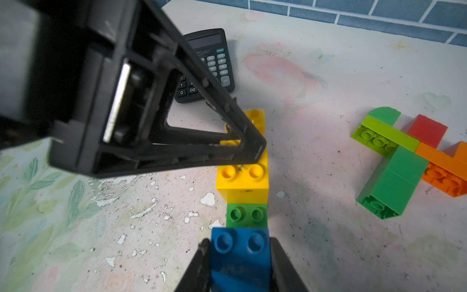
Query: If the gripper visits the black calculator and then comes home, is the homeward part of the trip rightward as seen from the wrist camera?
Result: yes
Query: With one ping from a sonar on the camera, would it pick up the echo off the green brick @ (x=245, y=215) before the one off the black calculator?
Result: yes
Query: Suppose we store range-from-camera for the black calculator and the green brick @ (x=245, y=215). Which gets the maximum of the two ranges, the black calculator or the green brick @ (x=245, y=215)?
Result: the black calculator
